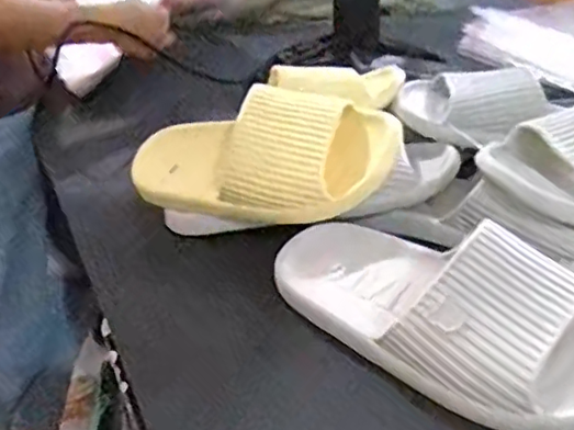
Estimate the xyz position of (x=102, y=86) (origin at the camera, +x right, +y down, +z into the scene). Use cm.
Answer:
(-27.4, -19.1, 102.0)

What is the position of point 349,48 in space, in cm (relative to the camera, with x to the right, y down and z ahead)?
(9.5, -25.2, 103.3)

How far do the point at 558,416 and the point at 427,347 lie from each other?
8.4cm

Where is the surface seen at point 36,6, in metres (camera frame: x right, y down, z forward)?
(-0.363, -0.303, 1.002)

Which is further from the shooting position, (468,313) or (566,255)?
(566,255)

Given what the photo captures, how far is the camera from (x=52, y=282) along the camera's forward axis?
3.966 feet

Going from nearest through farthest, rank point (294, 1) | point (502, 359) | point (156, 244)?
point (502, 359), point (156, 244), point (294, 1)

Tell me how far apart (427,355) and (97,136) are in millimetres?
675

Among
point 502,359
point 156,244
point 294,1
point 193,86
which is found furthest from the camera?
point 294,1

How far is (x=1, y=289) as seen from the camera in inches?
45.42

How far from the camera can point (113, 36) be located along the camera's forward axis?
96.1cm

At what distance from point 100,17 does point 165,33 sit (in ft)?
0.356

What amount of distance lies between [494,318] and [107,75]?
30.10 inches

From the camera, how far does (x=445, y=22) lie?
1423 millimetres

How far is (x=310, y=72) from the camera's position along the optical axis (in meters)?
0.698

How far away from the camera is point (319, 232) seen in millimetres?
561

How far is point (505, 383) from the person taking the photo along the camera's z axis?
15.69 inches

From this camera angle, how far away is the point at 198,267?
65.9 cm

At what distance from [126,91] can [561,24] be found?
2.318 ft

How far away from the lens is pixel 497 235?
0.440 meters

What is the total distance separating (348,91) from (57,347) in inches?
33.50

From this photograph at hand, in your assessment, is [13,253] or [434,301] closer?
[434,301]

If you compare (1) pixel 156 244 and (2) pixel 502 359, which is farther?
(1) pixel 156 244
